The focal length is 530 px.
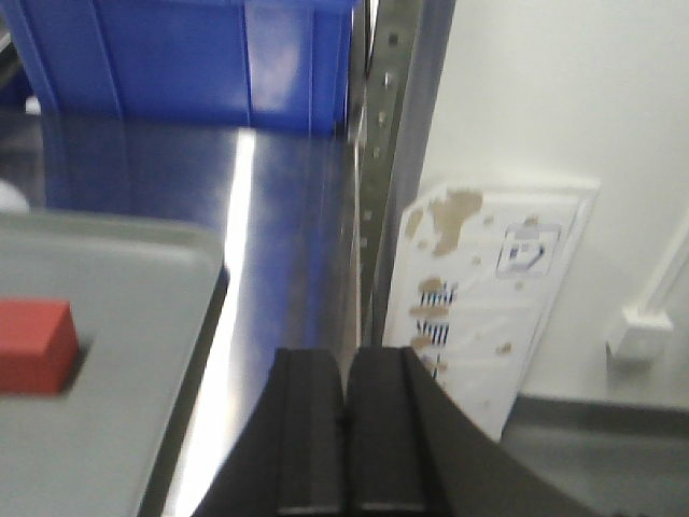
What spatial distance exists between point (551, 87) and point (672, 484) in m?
0.92

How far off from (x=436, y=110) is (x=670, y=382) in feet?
2.59

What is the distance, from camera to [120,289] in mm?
364

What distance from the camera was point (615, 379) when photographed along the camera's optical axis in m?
1.11

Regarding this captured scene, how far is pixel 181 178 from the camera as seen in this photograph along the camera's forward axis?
511 mm

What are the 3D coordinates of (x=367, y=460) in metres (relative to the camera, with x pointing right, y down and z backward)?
(0.003, 0.033, -0.080)

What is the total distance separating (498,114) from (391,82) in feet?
0.83

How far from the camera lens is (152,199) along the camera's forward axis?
1.574 feet

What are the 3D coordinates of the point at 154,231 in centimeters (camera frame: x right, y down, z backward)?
(-14.6, -0.7, -40.9)

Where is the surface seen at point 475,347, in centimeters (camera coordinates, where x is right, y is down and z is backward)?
(24.8, 20.3, -101.5)

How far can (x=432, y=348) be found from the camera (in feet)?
3.31

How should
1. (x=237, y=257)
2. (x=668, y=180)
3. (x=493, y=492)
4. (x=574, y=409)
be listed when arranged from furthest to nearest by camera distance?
(x=574, y=409)
(x=668, y=180)
(x=237, y=257)
(x=493, y=492)

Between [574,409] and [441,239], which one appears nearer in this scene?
[441,239]

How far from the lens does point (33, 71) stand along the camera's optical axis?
57.3 centimetres

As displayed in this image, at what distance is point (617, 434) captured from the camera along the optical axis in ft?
4.00

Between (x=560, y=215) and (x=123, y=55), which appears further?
(x=560, y=215)

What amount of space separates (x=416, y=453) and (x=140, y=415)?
0.24 meters

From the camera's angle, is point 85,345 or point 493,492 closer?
point 493,492

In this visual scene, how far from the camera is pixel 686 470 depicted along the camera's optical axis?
116.1cm

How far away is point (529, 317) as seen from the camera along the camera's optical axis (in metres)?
0.98

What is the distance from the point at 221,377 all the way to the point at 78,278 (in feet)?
0.47

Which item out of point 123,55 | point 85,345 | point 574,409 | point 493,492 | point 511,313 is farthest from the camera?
point 574,409

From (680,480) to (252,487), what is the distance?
4.523 feet
